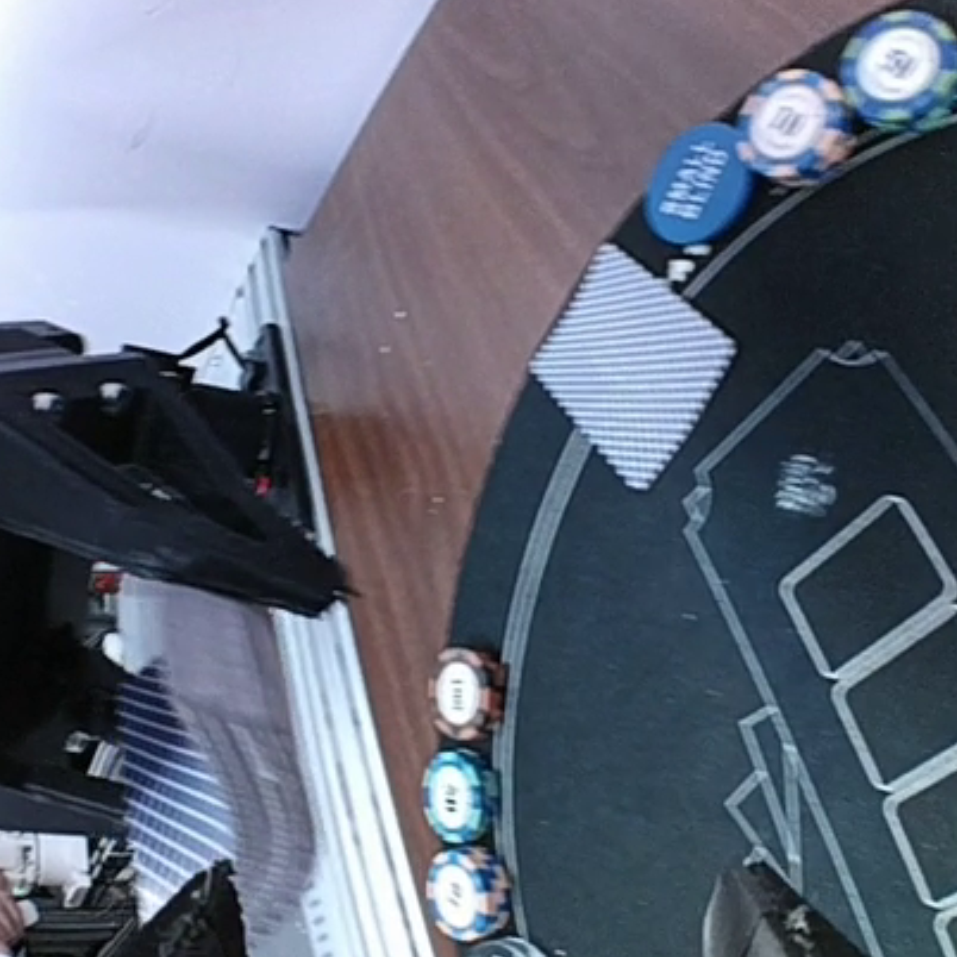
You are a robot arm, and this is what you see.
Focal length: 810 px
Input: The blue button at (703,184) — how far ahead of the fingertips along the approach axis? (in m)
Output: 0.224 m.
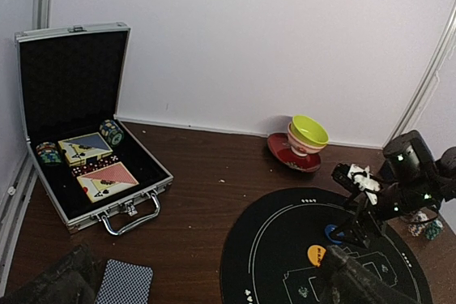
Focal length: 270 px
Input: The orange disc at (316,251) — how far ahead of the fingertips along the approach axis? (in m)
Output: 0.241 m.
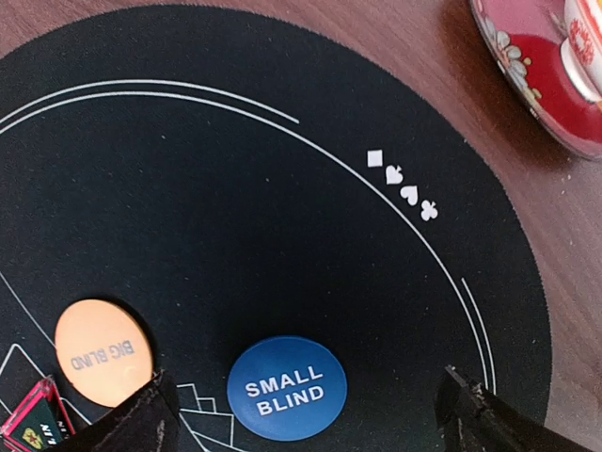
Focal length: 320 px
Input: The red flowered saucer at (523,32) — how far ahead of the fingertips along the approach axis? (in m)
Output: 0.119 m.
